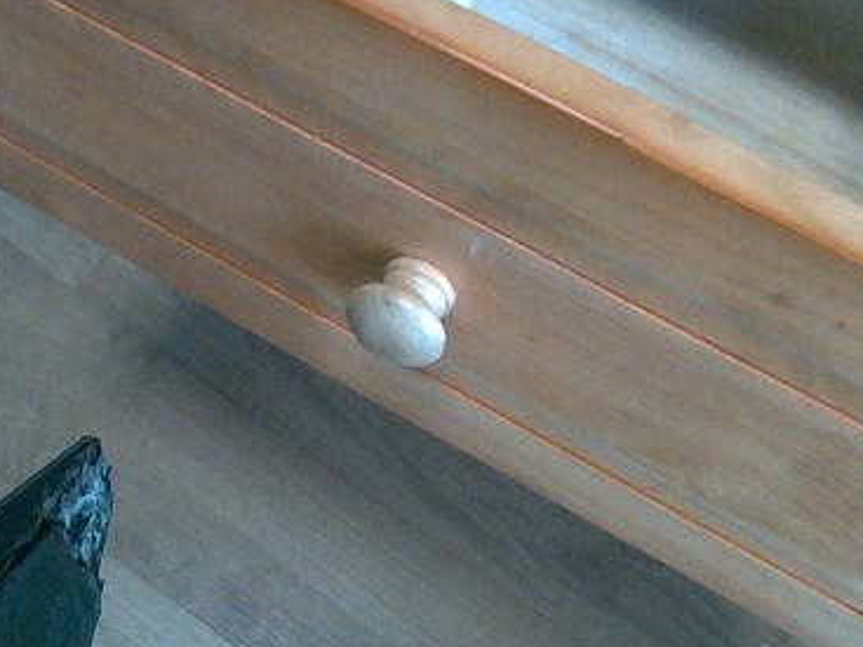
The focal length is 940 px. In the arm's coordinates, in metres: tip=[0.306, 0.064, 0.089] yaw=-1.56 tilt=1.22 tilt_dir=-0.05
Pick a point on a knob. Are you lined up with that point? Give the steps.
Knob: pixel (403, 314)
Spot straight below the gripper: below the image
Offset right in the image ~ 0.006 m
Offset up in the image ~ 0.077 m
Image right, in the arm's axes = (cos(yaw), sin(yaw)) = (cos(-1.56), sin(-1.56)) = (0.011, -1.000)
Image up, in the arm's axes = (-sin(yaw), cos(yaw)) = (1.000, 0.011)
Move = offset right * image right + offset up * image up = 0.006 * (0.011, -1.000) + 0.077 * (1.000, 0.011) = (0.077, -0.005) m
Goal = tip + move = (0.306, 0.064) + (0.077, -0.005) = (0.383, 0.059) m
Length of the move = sqrt(0.077**2 + (-0.005)**2) = 0.077 m
Lined up (within 0.02 m)? 0.077 >= 0.02, so no
